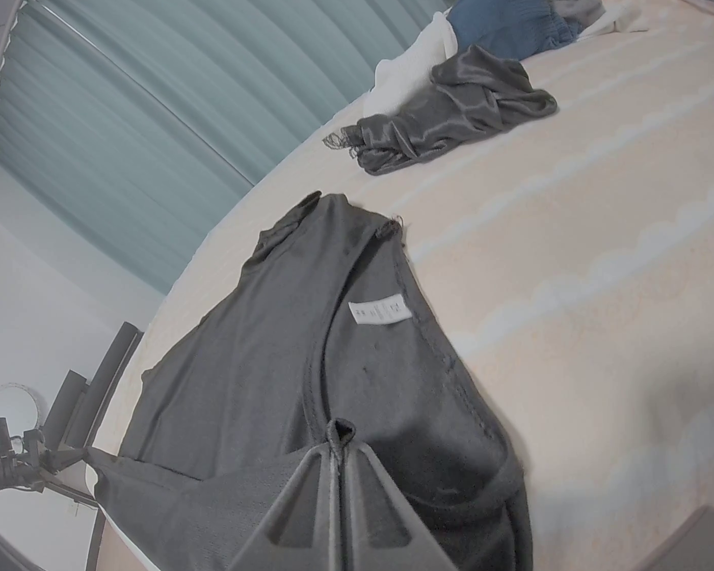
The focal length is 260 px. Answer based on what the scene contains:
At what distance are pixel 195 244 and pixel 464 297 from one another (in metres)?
2.304

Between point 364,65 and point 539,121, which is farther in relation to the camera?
point 364,65

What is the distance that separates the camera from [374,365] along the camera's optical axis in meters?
0.141

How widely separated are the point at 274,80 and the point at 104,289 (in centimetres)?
229.0

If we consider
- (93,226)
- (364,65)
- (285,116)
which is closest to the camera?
(364,65)

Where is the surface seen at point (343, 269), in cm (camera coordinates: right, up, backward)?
(-1.0, 1.2, -20.3)

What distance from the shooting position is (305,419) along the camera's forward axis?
14.4 centimetres

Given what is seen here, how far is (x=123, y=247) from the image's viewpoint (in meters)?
1.877

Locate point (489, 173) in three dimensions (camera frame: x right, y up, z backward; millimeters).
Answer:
(101, 85, -185)

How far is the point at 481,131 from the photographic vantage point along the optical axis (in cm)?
20.9

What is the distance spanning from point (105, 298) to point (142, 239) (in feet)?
2.266

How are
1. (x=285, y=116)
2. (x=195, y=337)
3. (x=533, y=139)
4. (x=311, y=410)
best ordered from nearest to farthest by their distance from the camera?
(x=311, y=410), (x=533, y=139), (x=195, y=337), (x=285, y=116)

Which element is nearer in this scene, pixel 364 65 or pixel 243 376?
pixel 243 376

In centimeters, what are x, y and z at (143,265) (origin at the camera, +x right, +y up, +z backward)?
(-201.6, 22.9, -205.0)

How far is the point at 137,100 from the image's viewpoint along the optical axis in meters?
1.150

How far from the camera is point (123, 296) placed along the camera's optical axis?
6.395 ft

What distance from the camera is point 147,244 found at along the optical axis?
189.9cm

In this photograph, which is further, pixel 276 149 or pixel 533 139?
pixel 276 149

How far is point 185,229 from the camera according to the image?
1.841 metres

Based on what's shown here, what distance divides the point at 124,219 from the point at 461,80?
8.343ft

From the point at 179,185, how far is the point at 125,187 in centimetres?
50.5

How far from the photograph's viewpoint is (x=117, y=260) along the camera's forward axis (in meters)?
1.962

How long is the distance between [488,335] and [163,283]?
2.905m
